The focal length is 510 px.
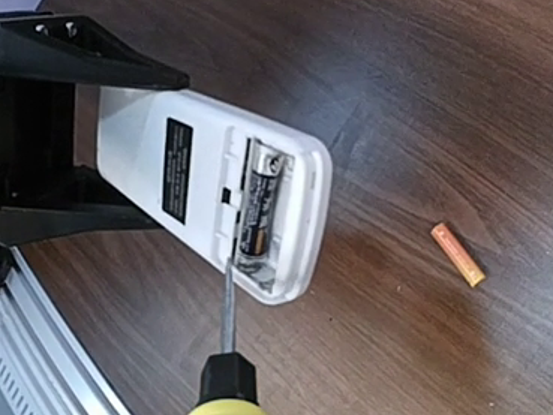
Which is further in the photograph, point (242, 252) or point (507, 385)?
point (507, 385)

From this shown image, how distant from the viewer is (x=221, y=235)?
16.9cm

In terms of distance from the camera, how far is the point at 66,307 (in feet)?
1.46

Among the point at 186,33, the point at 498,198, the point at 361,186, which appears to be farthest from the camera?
the point at 186,33

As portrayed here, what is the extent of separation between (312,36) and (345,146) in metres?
0.10

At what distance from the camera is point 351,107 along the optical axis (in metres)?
0.35

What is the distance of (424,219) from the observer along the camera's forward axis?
0.31m

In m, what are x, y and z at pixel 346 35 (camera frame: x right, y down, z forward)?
(0.055, -0.129, 0.366)

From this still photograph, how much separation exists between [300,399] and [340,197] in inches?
5.46

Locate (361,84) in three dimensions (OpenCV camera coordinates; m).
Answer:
(0.062, -0.087, 0.352)

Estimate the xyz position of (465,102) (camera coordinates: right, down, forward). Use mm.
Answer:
(125, -68, 314)

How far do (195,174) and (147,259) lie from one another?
25.5 centimetres

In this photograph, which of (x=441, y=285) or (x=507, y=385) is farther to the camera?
(x=441, y=285)

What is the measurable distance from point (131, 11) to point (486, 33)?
13.94 inches

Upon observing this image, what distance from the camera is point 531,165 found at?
287 mm

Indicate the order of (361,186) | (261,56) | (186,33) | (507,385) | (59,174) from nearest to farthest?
(59,174)
(507,385)
(361,186)
(261,56)
(186,33)

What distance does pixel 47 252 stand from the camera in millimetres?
474

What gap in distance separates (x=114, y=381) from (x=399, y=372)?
23.9 cm

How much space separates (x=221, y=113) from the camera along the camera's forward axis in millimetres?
161

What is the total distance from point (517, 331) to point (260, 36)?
11.59 inches

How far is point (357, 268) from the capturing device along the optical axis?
32.7 cm

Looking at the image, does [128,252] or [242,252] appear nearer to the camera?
[242,252]

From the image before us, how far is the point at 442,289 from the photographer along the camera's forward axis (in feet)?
0.98
